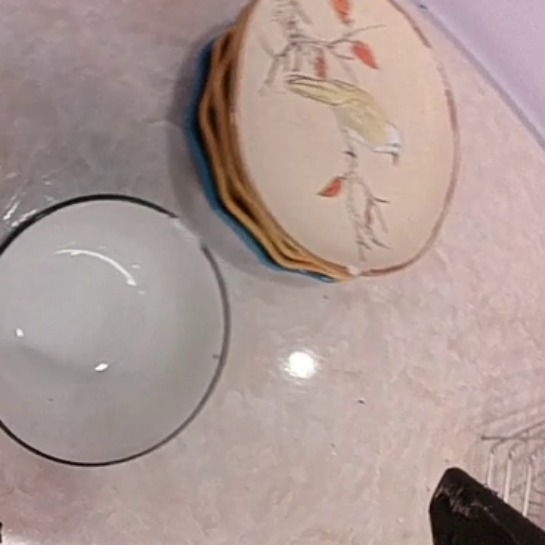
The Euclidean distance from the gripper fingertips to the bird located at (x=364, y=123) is 28.4cm.
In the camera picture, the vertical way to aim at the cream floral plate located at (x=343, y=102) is up.
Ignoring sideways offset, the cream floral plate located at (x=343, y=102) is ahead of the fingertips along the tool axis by 26.0cm.
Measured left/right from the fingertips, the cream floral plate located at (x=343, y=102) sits 8.9cm to the right.
